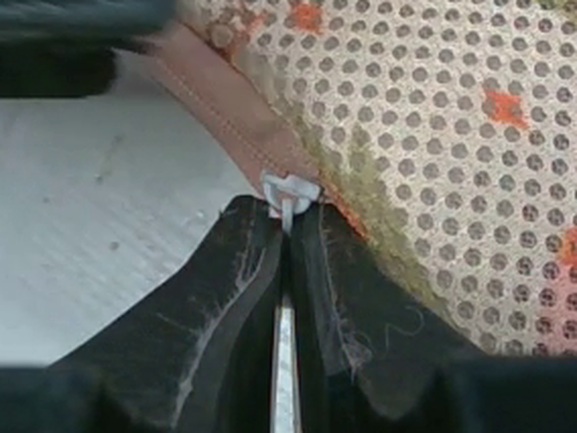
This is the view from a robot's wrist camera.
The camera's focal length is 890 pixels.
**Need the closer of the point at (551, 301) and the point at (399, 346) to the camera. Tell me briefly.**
The closer one is the point at (399, 346).

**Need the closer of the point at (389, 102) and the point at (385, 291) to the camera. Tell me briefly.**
The closer one is the point at (385, 291).

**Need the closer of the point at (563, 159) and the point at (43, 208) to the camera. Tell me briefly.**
The closer one is the point at (563, 159).

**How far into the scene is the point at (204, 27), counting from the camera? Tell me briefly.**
Looks like 14.8cm.

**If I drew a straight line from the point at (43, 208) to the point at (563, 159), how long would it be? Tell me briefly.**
I get 13.2cm.

